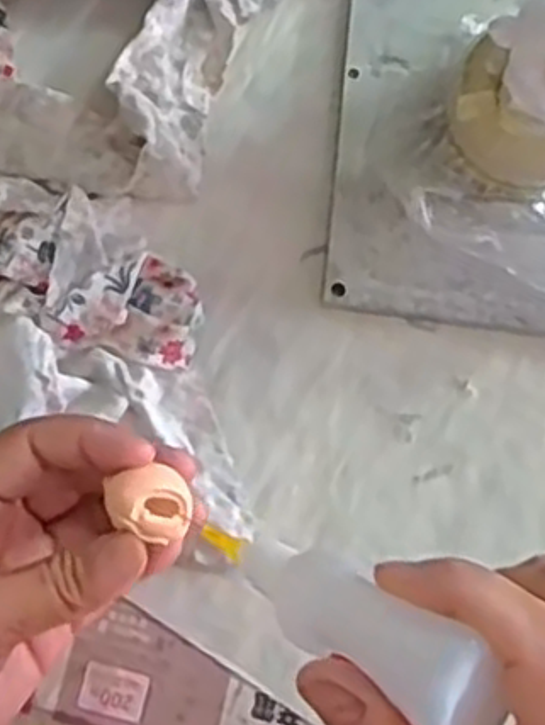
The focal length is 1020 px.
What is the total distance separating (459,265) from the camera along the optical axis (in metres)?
0.42

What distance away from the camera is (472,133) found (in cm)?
39.3

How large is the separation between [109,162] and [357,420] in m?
0.14

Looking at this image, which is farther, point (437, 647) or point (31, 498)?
point (31, 498)

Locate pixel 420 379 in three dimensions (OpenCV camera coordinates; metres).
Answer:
(0.059, 0.006, 0.419)

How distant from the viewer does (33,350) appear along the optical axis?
1.260ft

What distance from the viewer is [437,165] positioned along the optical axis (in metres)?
0.42

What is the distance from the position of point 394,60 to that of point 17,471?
233 millimetres

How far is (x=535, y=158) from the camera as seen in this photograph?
1.278 feet

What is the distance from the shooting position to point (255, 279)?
16.53 inches

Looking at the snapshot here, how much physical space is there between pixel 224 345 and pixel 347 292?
5.3cm

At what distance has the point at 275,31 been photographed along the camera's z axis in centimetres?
44.1

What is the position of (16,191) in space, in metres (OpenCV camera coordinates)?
(-0.104, -0.069, 0.404)

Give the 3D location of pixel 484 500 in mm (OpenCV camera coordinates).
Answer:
(81, 52, 412)

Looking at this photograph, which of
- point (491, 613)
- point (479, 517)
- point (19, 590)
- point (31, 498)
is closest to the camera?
point (491, 613)

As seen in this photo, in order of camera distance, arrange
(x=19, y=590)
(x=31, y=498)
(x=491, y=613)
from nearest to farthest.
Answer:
(x=491, y=613), (x=19, y=590), (x=31, y=498)

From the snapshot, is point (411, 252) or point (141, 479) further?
point (411, 252)

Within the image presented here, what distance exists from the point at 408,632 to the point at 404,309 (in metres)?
0.17

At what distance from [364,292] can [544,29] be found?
132 mm

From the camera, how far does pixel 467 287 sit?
1.370 feet

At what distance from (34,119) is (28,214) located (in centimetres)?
4.1

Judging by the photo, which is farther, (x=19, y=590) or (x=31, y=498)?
(x=31, y=498)

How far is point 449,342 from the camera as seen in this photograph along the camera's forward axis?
424 millimetres
